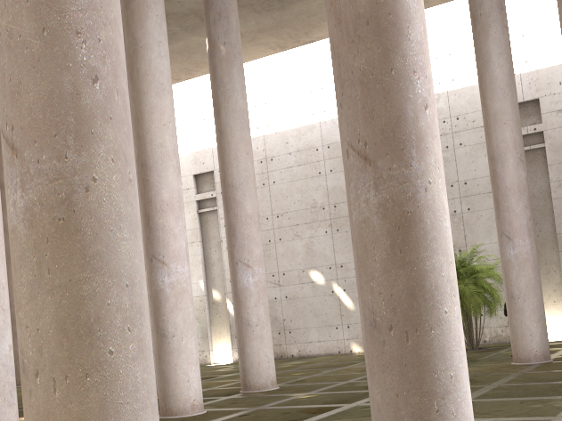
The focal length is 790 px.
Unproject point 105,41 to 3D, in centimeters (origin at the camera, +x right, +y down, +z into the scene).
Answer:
(-106, -102, 482)

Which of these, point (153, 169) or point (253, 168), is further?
point (253, 168)

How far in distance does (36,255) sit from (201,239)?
26.2 metres

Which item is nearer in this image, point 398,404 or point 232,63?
point 398,404

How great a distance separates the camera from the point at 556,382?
1326cm

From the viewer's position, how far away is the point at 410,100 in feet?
20.3

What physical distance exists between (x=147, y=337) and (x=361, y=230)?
7.08ft

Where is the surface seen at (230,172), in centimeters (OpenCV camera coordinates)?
(-113, -85, 1766)

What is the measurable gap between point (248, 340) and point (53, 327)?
42.4 feet

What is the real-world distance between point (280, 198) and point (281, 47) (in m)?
5.39

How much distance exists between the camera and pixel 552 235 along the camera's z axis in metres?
24.2

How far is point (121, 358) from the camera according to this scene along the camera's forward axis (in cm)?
450

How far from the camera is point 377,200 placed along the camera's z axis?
6.11m

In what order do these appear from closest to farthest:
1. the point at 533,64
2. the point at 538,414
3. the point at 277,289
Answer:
the point at 538,414
the point at 533,64
the point at 277,289

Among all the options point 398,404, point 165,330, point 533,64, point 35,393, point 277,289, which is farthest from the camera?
point 277,289

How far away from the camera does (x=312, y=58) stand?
94.3 feet

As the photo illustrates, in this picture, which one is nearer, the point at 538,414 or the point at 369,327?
the point at 369,327

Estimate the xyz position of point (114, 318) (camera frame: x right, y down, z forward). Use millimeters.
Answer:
(-962, 622, 4521)

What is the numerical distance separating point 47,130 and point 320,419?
817 centimetres

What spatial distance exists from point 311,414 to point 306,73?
18.1m

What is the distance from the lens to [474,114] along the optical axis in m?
25.4

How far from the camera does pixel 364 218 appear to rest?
6.18 m

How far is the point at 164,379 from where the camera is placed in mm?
13923
